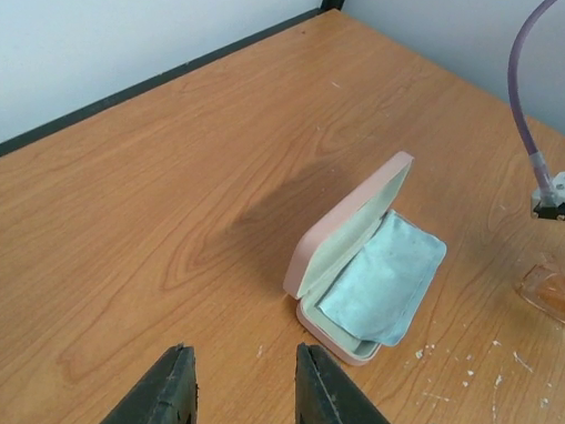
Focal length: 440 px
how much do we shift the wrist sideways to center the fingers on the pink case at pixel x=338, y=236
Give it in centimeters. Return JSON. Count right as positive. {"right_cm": 7.2}
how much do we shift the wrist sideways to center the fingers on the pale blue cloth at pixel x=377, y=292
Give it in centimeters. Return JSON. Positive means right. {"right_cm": 11.6}
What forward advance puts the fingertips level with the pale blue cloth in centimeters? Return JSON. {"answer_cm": 24.3}
